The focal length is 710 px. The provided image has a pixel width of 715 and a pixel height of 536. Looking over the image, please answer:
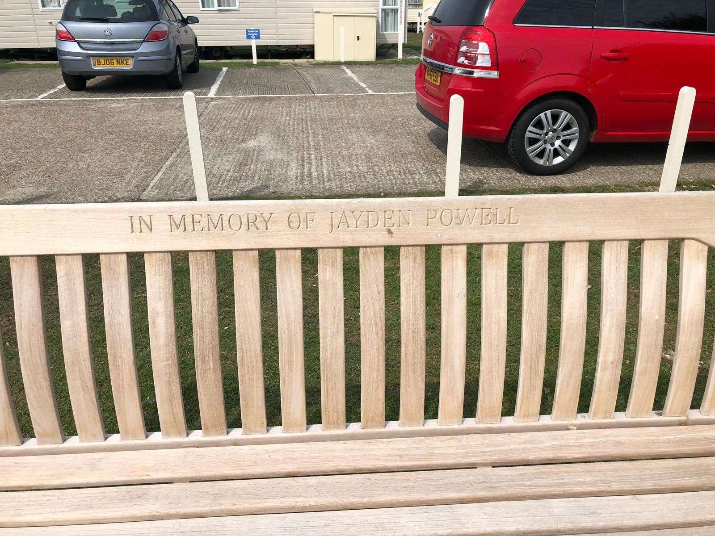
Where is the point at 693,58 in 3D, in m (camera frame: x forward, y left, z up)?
(6.45, -3.04, 1.90)

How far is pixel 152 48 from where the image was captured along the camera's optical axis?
10977 mm

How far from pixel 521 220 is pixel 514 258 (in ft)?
9.69

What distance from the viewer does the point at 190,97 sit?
4410 millimetres

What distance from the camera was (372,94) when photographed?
36.9 ft

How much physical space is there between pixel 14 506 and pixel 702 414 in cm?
190

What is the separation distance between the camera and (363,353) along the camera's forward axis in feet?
6.39

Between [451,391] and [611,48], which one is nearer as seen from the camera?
[451,391]

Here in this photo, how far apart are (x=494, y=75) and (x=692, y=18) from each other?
1979 mm

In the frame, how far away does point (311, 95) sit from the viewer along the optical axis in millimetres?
11188

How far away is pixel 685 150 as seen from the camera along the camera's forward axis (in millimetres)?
7734

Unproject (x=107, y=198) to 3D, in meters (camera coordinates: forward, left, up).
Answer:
(6.14, 2.16, 0.60)

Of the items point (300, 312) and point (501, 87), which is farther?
point (501, 87)

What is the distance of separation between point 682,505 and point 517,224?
82 cm

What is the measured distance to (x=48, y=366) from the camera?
6.19 ft

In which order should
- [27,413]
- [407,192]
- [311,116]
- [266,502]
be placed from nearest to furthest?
[266,502]
[27,413]
[407,192]
[311,116]

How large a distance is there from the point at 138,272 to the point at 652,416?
3430 mm

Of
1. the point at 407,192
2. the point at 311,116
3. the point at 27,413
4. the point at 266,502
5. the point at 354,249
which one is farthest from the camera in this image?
the point at 311,116

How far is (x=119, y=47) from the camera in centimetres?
1081

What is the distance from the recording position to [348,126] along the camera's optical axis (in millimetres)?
8938

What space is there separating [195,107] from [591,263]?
2.77 metres

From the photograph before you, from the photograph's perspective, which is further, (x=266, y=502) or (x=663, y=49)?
(x=663, y=49)

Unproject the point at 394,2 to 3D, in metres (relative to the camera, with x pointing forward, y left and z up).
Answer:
(19.05, -1.00, 7.12)
